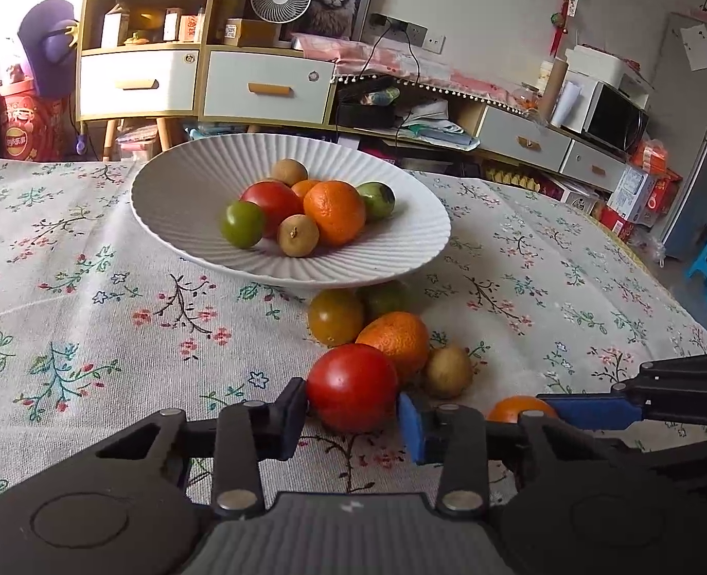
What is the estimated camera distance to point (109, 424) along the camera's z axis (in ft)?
0.421

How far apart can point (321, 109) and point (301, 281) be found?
1.037m

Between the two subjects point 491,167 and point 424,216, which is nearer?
point 424,216

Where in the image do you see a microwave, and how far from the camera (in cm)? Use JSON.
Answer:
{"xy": [614, 115], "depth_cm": 124.9}

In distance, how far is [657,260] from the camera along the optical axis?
1.552 metres

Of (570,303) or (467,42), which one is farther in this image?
(467,42)

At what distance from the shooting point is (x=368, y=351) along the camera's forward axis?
148mm

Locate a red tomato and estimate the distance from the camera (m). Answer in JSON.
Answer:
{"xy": [352, 388], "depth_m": 0.139}

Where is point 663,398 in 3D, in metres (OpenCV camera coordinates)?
(0.141, 0.049, 0.126)

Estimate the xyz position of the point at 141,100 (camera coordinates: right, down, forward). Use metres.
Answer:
(-0.599, -0.537, 0.874)

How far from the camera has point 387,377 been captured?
145 millimetres

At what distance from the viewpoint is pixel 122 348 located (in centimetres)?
15.8

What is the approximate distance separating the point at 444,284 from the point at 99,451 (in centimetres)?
22.7

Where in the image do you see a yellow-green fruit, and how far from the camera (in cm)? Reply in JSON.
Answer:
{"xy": [336, 316], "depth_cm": 18.6}

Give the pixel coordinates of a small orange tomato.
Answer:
[519,408]

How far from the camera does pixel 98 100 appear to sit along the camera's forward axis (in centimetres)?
82.0

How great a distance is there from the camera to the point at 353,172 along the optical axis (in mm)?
310

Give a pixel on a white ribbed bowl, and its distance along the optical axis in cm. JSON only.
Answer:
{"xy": [182, 190], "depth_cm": 23.6}

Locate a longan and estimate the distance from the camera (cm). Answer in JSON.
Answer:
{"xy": [448, 371], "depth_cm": 17.2}

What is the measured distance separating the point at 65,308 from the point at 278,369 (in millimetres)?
126

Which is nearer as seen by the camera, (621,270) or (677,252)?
(621,270)

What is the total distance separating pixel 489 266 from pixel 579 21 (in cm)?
180.0

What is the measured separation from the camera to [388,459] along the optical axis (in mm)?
149
